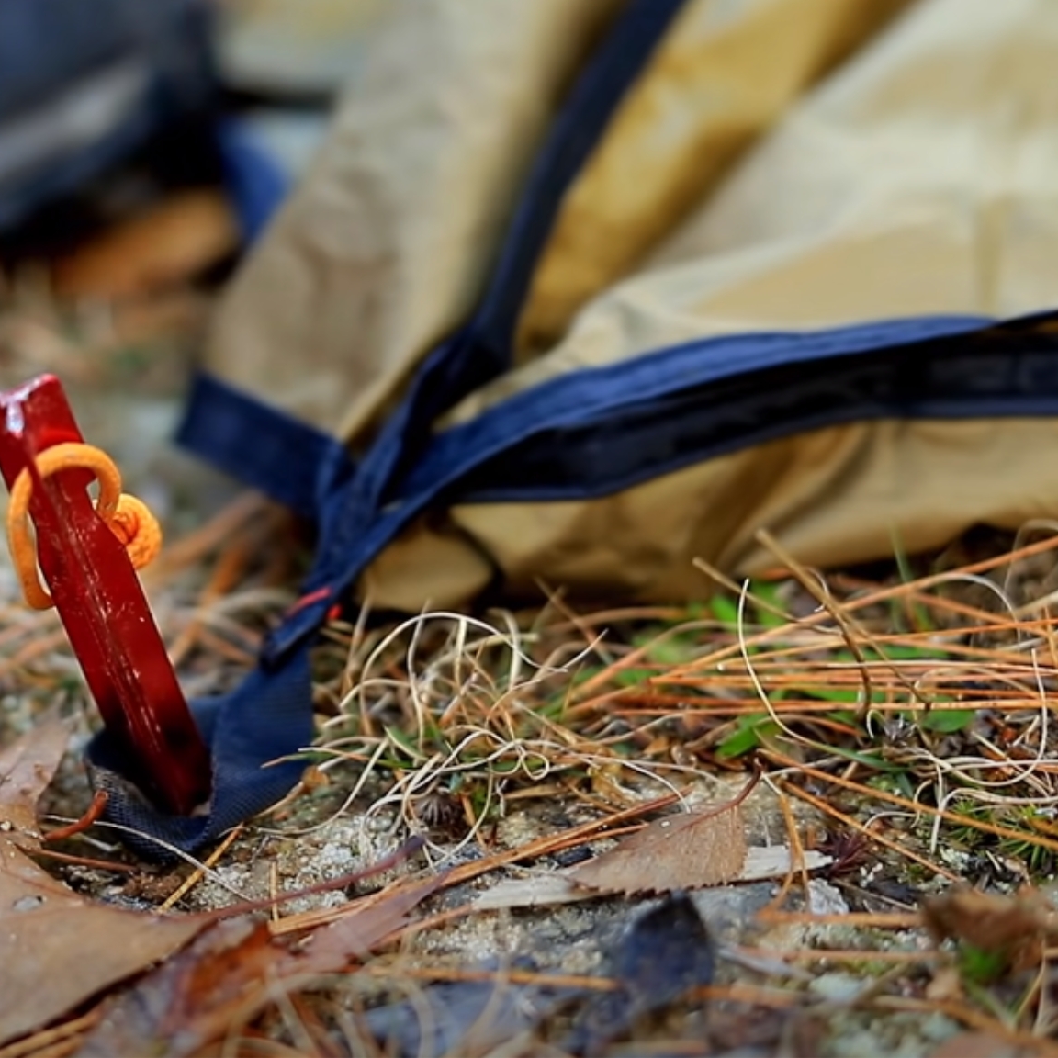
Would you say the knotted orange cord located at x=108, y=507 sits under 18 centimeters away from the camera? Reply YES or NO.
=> NO
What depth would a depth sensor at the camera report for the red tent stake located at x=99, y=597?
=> 36.7 centimeters
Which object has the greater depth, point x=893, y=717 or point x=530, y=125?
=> point x=530, y=125
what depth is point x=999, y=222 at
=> 45.5 centimeters
